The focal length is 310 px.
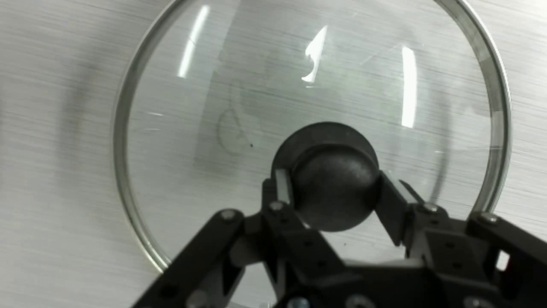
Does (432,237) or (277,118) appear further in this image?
(277,118)

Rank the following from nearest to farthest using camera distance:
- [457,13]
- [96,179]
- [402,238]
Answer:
[402,238], [457,13], [96,179]

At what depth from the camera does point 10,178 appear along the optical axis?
0.871 feet

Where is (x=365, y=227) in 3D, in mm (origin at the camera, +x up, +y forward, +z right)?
(-64, 279, 80)

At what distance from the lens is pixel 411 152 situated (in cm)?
26.0

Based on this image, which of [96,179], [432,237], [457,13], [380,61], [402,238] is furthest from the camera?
[96,179]

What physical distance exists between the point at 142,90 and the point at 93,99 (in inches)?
1.59

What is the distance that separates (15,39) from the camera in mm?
236

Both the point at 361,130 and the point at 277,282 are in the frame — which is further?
the point at 361,130

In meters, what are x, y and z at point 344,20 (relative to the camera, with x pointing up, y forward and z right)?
(0.100, 0.231, 0.051)

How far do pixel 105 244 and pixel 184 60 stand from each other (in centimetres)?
18.0

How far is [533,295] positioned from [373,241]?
0.614 feet

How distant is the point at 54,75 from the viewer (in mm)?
243

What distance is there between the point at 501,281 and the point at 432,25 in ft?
0.613

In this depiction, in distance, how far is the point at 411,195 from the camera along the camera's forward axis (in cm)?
13.8

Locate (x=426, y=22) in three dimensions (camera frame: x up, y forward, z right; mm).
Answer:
(99, 232, 112)

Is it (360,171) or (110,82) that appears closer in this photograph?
(360,171)

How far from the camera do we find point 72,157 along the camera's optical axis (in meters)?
0.261

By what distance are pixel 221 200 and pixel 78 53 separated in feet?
0.522

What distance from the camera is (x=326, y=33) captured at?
0.766 ft

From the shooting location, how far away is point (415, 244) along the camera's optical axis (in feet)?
0.366

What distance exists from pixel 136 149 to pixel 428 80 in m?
0.239

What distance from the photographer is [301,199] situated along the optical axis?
0.157 m
